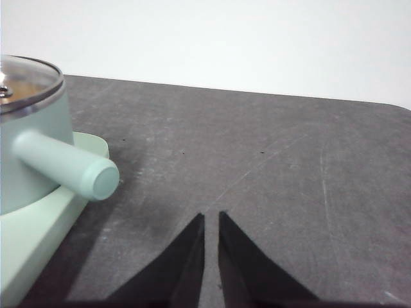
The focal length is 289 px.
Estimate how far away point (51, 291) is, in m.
0.245
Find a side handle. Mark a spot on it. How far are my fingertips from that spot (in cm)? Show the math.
Where the fingertips would meet: pixel (212, 222), depth ≈ 12.3 cm
Side handle: pixel (65, 167), depth ≈ 20.4 cm
Ahead = object depth - fingertip depth = 20.4 - 12.3 = 8.1 cm
Right of the fingertips ≈ -10.3 cm
Down from the fingertips ≈ -2.0 cm
Total distance = √(ahead² + right² + down²) = √(8.1² + (-10.3)² + (-2.0)²) = 13.3 cm
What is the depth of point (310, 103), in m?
0.680
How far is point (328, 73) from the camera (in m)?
0.686
